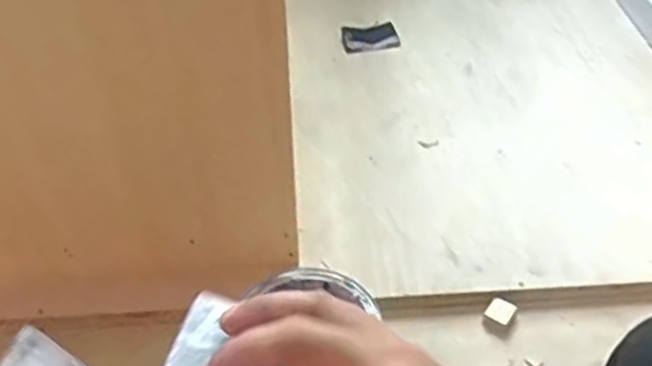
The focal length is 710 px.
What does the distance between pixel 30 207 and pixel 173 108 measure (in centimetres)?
24.5

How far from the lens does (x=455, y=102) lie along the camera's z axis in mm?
1303

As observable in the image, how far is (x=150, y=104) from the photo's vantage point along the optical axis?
0.906 metres

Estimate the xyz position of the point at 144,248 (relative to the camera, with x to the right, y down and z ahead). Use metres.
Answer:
(-0.258, 0.094, 1.014)

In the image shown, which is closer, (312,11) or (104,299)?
(104,299)

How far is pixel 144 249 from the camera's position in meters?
1.017

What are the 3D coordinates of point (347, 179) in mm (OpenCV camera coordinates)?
(35, -5, 1151)

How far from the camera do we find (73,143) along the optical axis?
3.055ft

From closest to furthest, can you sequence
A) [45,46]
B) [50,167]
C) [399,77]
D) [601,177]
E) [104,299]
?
[45,46] < [50,167] < [104,299] < [601,177] < [399,77]

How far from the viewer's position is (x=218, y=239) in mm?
1012

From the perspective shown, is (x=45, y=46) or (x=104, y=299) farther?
(x=104, y=299)

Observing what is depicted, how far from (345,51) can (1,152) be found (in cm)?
70.8

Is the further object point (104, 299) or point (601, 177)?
point (601, 177)

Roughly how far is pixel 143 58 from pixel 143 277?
13.21 inches

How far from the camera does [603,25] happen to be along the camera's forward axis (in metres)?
1.501

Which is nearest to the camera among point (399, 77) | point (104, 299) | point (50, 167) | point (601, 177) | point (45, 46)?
point (45, 46)

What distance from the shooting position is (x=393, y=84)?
134.9cm

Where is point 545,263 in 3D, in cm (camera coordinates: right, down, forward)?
(31.8, 11.8, 103.0)

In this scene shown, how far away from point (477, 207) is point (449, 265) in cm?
12.0

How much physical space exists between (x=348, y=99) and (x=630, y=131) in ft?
1.621

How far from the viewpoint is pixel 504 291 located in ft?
3.245

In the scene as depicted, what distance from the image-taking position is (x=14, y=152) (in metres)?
0.920

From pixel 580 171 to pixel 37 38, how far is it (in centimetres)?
83.1
